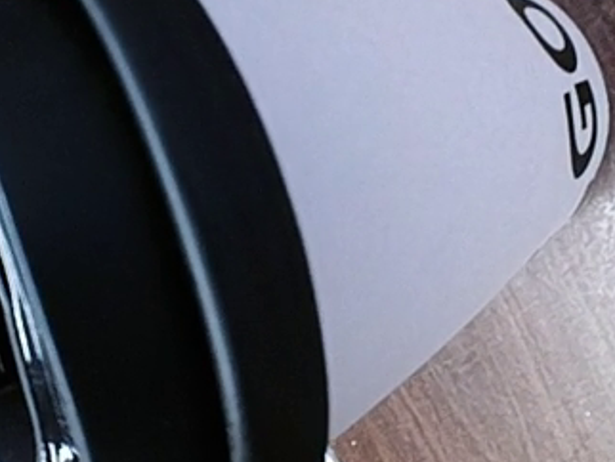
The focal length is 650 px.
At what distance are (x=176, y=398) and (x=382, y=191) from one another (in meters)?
0.032

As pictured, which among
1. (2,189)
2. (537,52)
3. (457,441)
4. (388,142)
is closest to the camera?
(2,189)

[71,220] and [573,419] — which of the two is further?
[573,419]

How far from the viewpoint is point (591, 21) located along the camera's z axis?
0.420 feet

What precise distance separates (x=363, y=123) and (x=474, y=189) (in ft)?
0.072

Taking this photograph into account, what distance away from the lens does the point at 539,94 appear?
0.102m

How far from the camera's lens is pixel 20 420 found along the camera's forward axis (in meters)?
0.091

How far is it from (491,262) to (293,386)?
0.045 m

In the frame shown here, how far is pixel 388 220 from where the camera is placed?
0.072 metres

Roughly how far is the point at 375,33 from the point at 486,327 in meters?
0.120

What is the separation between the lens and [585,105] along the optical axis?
117mm

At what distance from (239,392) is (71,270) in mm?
18

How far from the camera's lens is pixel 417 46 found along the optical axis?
83mm

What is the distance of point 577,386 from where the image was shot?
160 millimetres

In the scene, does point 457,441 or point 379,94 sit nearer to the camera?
point 379,94

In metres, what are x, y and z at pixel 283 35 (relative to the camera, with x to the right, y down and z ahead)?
(-0.002, -0.022, 0.070)

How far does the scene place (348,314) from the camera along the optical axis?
0.069 m

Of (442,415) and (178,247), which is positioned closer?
(178,247)

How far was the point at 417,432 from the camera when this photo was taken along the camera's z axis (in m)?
0.213

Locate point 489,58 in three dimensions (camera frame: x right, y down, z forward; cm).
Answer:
(2.8, -2.5, 9.4)

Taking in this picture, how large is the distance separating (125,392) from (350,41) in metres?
0.048

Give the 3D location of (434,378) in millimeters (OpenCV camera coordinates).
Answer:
(40, 47, 199)

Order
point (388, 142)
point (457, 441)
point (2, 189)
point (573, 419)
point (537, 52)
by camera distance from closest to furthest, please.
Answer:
point (2, 189) < point (388, 142) < point (537, 52) < point (573, 419) < point (457, 441)
